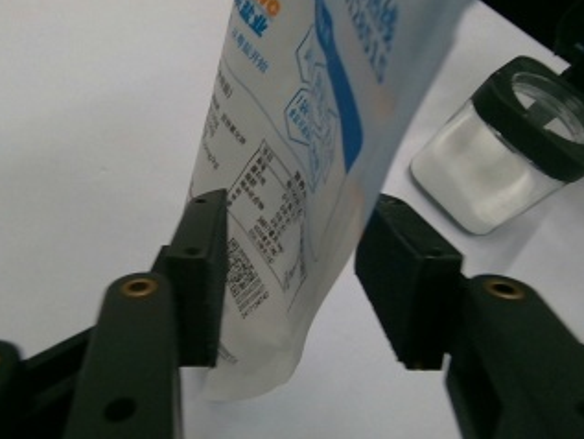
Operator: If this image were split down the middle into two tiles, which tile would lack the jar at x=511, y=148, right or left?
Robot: left
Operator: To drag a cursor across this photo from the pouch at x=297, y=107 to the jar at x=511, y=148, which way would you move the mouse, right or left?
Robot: right
